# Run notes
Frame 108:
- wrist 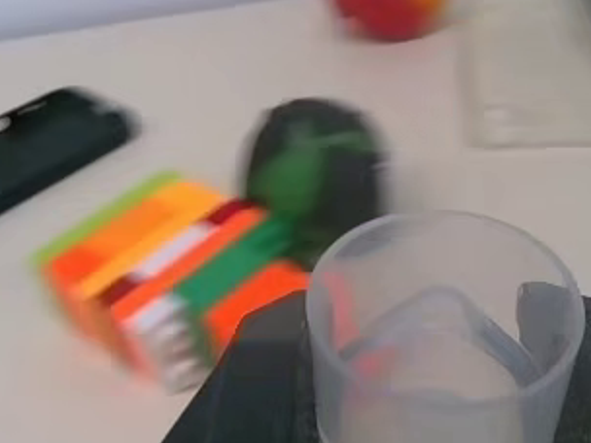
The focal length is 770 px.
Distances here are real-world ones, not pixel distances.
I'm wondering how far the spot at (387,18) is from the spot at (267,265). approximately 23.7 cm
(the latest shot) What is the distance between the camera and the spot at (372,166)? approximately 29.0 cm
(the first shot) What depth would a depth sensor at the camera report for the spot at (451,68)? approximately 42.7 cm
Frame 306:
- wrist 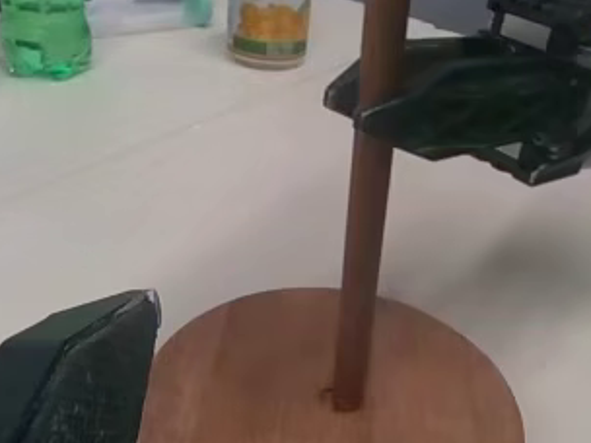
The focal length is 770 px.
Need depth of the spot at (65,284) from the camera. approximately 34.4 cm
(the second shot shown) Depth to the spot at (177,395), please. approximately 27.3 cm
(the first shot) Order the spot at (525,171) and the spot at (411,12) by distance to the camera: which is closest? the spot at (525,171)
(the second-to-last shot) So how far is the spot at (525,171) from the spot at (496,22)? approximately 16.3 cm
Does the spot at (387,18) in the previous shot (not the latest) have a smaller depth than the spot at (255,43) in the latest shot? yes
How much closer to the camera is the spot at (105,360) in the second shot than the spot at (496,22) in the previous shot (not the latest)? 37.8 cm
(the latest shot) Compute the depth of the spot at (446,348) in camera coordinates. approximately 30.6 cm
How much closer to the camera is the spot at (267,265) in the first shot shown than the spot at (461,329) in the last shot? 6.1 cm
